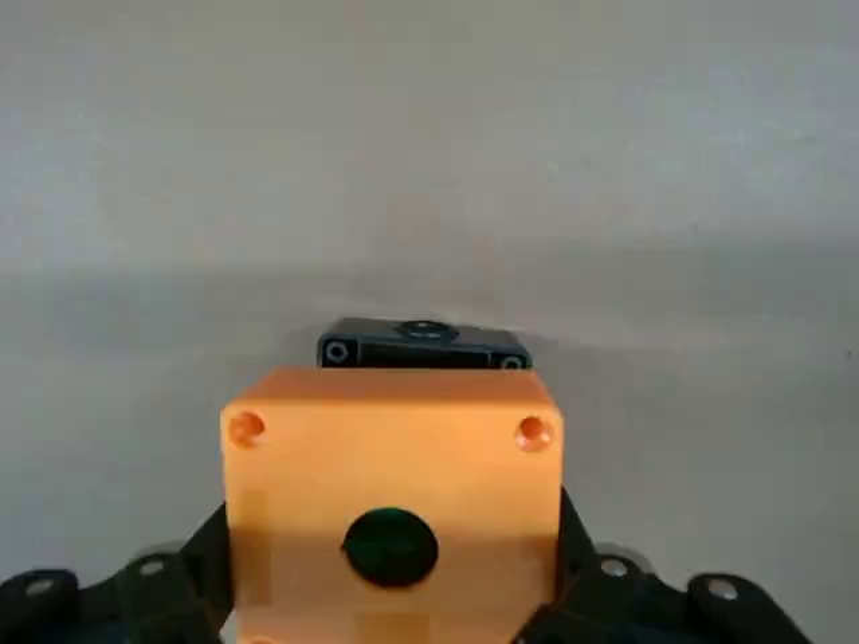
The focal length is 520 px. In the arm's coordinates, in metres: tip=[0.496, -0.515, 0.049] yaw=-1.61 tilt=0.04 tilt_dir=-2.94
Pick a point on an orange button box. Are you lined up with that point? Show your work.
Orange button box: pixel (388, 442)
Where the gripper would land: (404, 498)
Error right in the picture ≈ 0.000 m
Error up in the picture ≈ 0.033 m
Picture right, in the arm's axes = (cos(yaw), sin(yaw)) = (cos(-1.61), sin(-1.61)) = (-0.039, -0.999)
Picture up, in the arm's axes = (-sin(yaw), cos(yaw)) = (0.999, -0.039)
Move = error right · picture right + error up · picture up = 0.000 · (-0.039, -0.999) + 0.033 · (0.999, -0.039) = (0.033, -0.001) m
New position = tip + move = (0.496, -0.515) + (0.033, -0.001) = (0.529, -0.516) m
Distance to move = √(0.033² + (-0.001)²) = 0.033 m
Lined up (within 0.02 m)? 0.033 ≥ 0.02, so no
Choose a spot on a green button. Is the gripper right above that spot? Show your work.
Green button: pixel (388, 548)
Where the gripper would land: (404, 498)
Error right in the picture ≈ -0.001 m
Error up in the picture ≈ 0.009 m (measured parallel to the ground, though from here the point appears below the landing spot)
Picture right, in the arm's axes = (cos(yaw), sin(yaw)) = (cos(-1.61), sin(-1.61)) = (-0.039, -0.999)
Picture up, in the arm's axes = (-sin(yaw), cos(yaw)) = (0.999, -0.039)
Move = error right · picture right + error up · picture up = -0.001 · (-0.039, -0.999) + 0.009 · (0.999, -0.039) = (0.009, 0.001) m
New position = tip + move = (0.496, -0.515) + (0.009, 0.001) = (0.505, -0.514) m
Distance to move = √(0.009² + 0.001²) = 0.009 m
Lined up (within 0.02 m)? 0.009 < 0.02, so yes
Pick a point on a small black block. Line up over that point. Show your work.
Small black block: pixel (423, 348)
Where the gripper would land: (404, 498)
Error right in the picture ≈ 0.005 m
Error up in the picture ≈ 0.042 m
Picture right, in the arm's axes = (cos(yaw), sin(yaw)) = (cos(-1.61), sin(-1.61)) = (-0.039, -0.999)
Picture up, in the arm's axes = (-sin(yaw), cos(yaw)) = (0.999, -0.039)
Move = error right · picture right + error up · picture up = 0.005 · (-0.039, -0.999) + 0.042 · (0.999, -0.039) = (0.042, -0.007) m
New position = tip + move = (0.496, -0.515) + (0.042, -0.007) = (0.538, -0.522) m
Distance to move = √(0.042² + (-0.007)²) = 0.043 m
Lined up before moving (within 0.02 m)? 0.043 ≥ 0.02, so no
